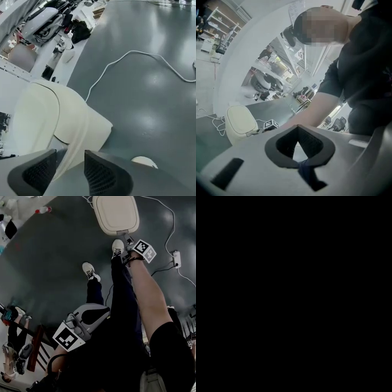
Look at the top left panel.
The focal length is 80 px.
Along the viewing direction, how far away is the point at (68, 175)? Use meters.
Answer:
0.375 m.
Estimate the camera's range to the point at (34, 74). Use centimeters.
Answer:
47.7 cm.
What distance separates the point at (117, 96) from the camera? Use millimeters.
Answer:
499 mm.
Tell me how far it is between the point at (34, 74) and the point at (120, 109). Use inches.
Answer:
24.6 in.
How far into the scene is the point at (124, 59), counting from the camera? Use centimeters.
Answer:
58.5 cm.
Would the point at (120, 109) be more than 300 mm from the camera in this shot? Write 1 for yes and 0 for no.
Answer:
1
